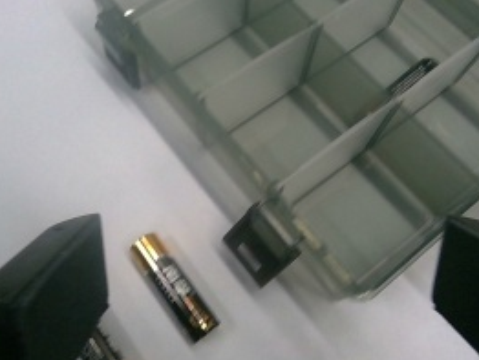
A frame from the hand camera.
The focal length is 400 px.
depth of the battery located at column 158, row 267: 0.18m.
